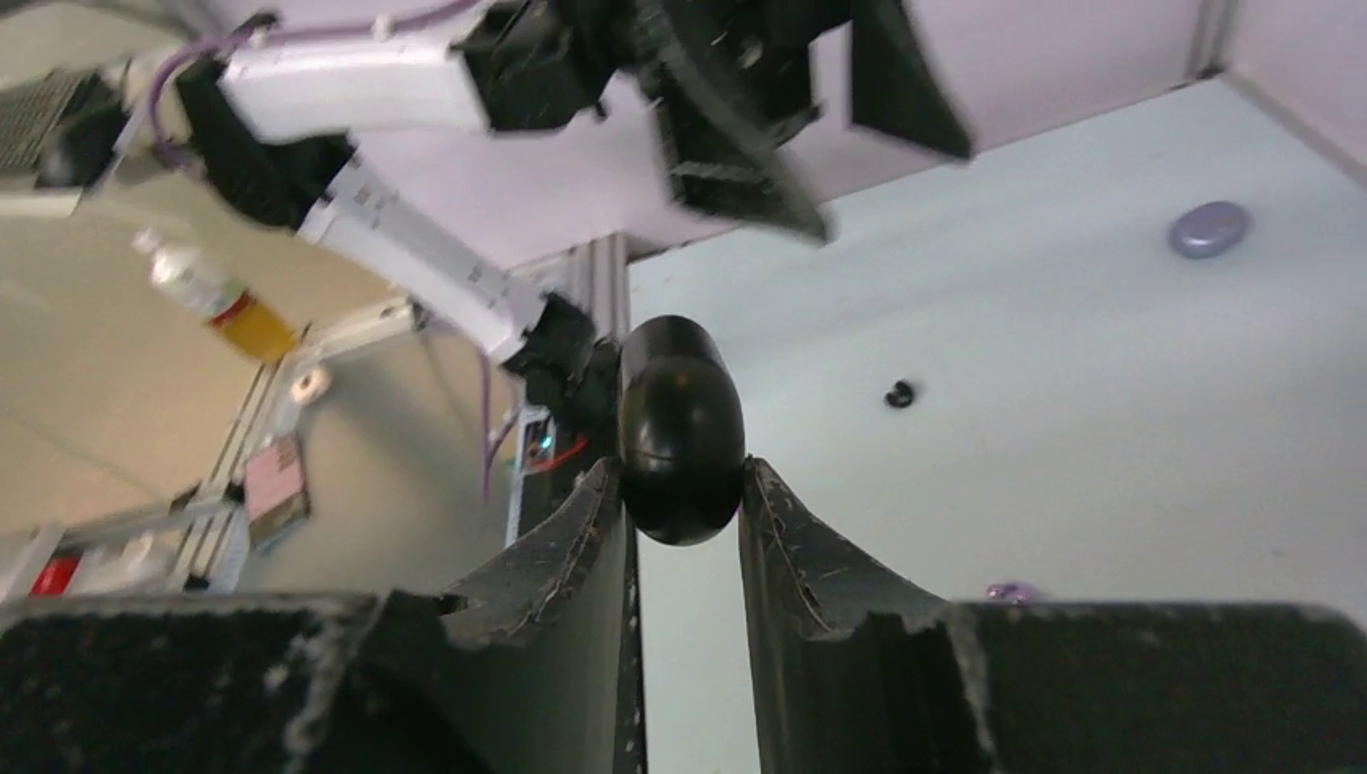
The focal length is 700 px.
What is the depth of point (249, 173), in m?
0.48
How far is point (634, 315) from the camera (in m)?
0.82
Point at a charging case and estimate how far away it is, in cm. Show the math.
Position in the image: (682, 403)
Edges: (618, 430), (743, 430)
Apparent span = 743 − 618 = 125 px
Real span ≈ 2.4 cm
Distance from the camera = focal length × real span / apparent span = 700 × 2.4 / 125 = 13.4 cm
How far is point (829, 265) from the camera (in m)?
0.77
